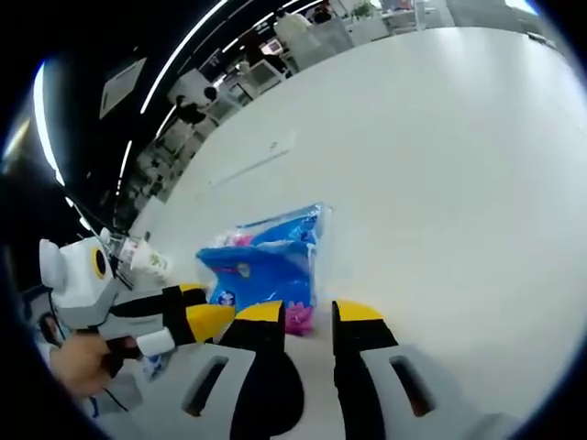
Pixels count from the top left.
Point [236, 210] — depth (meters)?

0.272

Order point [422, 252] and point [324, 274] by distance to the camera: which is closest?

point [422, 252]

Tell me the distance from the viewpoint to point [360, 298]. (in meters)

0.117

Report the point-to-point distance between point [347, 305] and point [422, 252]. (in meters)

0.060

Compute the depth of point [318, 312] in camera coordinates. (in meters)

0.127

Find the depth of point [303, 326]. (in meters)

0.118

Camera-to-point [347, 305] range (meters)?

0.100

